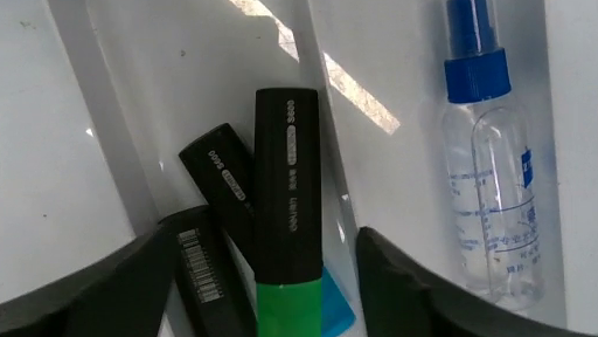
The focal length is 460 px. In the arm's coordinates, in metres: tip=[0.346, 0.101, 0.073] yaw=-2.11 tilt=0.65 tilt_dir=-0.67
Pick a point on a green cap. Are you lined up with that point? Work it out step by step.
Green cap: at (290, 308)
Going straight down, the gripper lands at: (260, 211)
Gap right in the image: about 0.011 m
Gap up in the image: about -0.036 m
Image right, in the arm's axes = (cos(yaw), sin(yaw)) = (cos(-2.11), sin(-2.11)) = (-0.513, -0.858)
Image up, in the arm's axes = (-sin(yaw), cos(yaw)) = (0.858, -0.513)
Move = gap right * image right + gap up * image up = 0.011 * (-0.513, -0.858) + (-0.036) * (0.858, -0.513) = (-0.037, 0.009) m
Target = tip + move = (0.346, 0.101) + (-0.037, 0.009) = (0.309, 0.110) m
Distance to move = sqrt((-0.037)^2 + 0.009^2) = 0.038 m
Lined up (within 0.02 m)? 0.038 >= 0.02, so no
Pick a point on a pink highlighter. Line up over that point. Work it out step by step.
Pink highlighter: at (211, 290)
Going straight down, the gripper lands at: (260, 211)
Gap right in the image: about -0.020 m
Gap up in the image: about -0.037 m
Image right, in the arm's axes = (cos(yaw), sin(yaw)) = (cos(-2.11), sin(-2.11)) = (-0.513, -0.858)
Image up, in the arm's axes = (-sin(yaw), cos(yaw)) = (0.858, -0.513)
Move = gap right * image right + gap up * image up = -0.020 * (-0.513, -0.858) + (-0.037) * (0.858, -0.513) = (-0.021, 0.036) m
Target = tip + move = (0.346, 0.101) + (-0.021, 0.036) = (0.325, 0.137) m
Distance to move = sqrt((-0.021)^2 + 0.036^2) = 0.042 m
Lined up before the move (within 0.02 m)? 0.042 >= 0.02, so no
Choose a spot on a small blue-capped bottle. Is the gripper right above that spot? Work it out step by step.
Small blue-capped bottle: at (487, 150)
Going straight down, the gripper lands at: (260, 211)
Gap right in the image: about 0.087 m
Gap up in the image: about 0.024 m
Image right, in the arm's axes = (cos(yaw), sin(yaw)) = (cos(-2.11), sin(-2.11)) = (-0.513, -0.858)
Image up, in the arm's axes = (-sin(yaw), cos(yaw)) = (0.858, -0.513)
Move = gap right * image right + gap up * image up = 0.087 * (-0.513, -0.858) + 0.024 * (0.858, -0.513) = (-0.024, -0.087) m
Target = tip + move = (0.346, 0.101) + (-0.024, -0.087) = (0.322, 0.014) m
Distance to move = sqrt((-0.024)^2 + (-0.087)^2) = 0.090 m
Lined up (within 0.02 m)? 0.090 >= 0.02, so no
